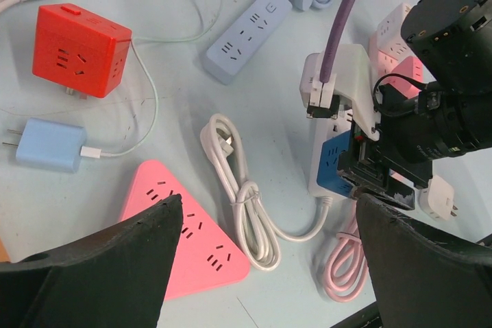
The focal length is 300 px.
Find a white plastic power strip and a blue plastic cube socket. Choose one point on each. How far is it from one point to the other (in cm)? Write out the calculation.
White plastic power strip: pixel (230, 53), depth ~ 36.5 cm
Blue plastic cube socket: pixel (53, 141), depth ~ 25.8 cm
Offset across the image ~ 18.4 cm
Depth offset = 36.5 - 25.8 = 10.7 cm
Straight-line distance = sqrt(offset across the image**2 + depth offset**2) = sqrt(18.4**2 + 10.7**2) = 21.3 cm
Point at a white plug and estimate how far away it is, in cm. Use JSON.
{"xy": [436, 197], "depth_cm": 46.6}
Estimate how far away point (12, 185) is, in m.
0.259
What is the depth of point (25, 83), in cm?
28.6
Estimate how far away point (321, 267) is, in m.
0.364
